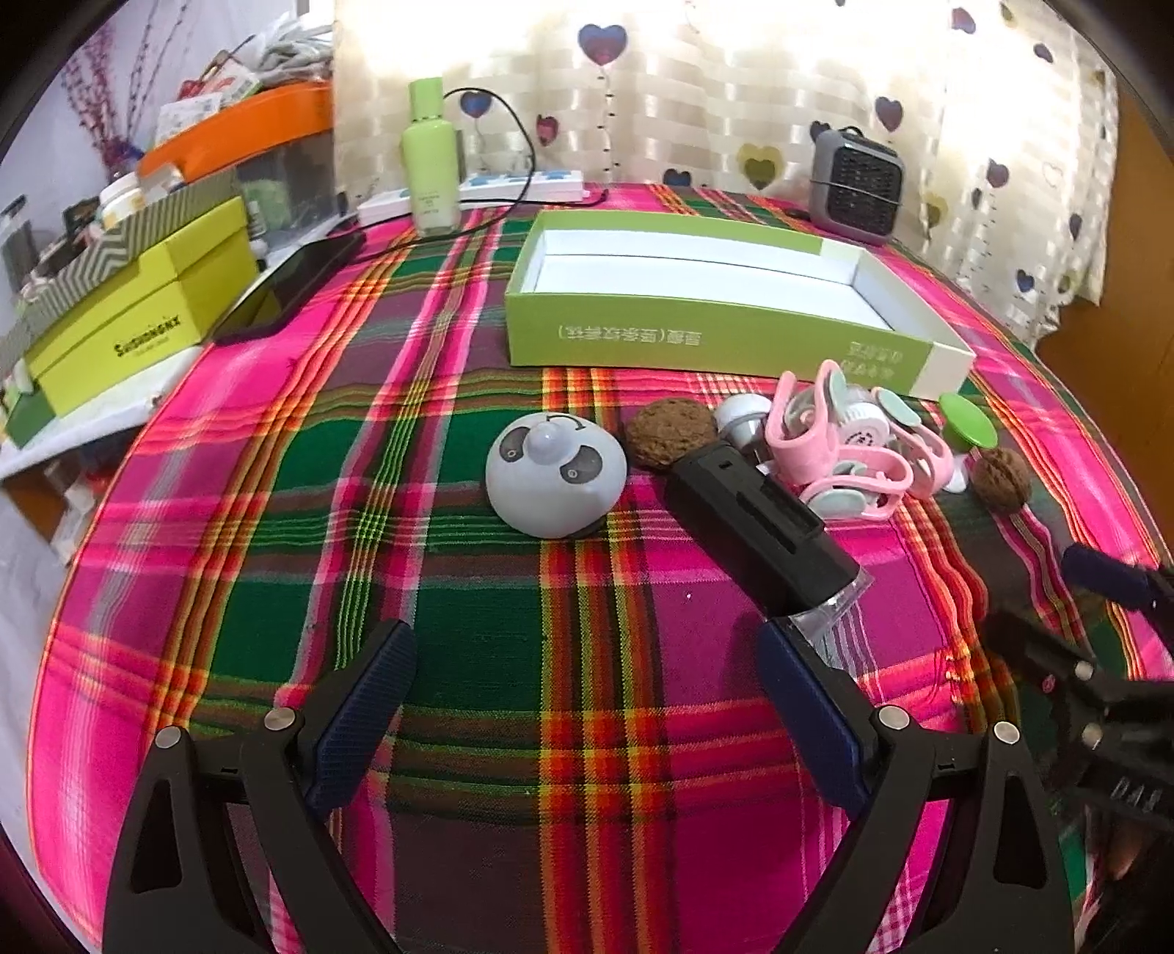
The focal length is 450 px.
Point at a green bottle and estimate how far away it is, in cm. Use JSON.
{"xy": [430, 140], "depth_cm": 27.0}
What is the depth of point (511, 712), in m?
0.102
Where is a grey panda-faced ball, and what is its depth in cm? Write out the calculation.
Pixel: (556, 472)
Endpoints: (486, 475), (626, 475)
Apparent size = 626 - 486 = 140 px
Physical size ~ 4.3 cm
Depth = focal length * physical size / apparent size = 450 * 4.3 / 140 = 13.8 cm
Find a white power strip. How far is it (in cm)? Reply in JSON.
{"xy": [556, 183], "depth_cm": 38.6}
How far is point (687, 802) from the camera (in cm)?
8.7
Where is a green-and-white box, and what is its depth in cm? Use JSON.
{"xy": [690, 312], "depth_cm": 16.6}
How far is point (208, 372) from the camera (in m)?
0.213
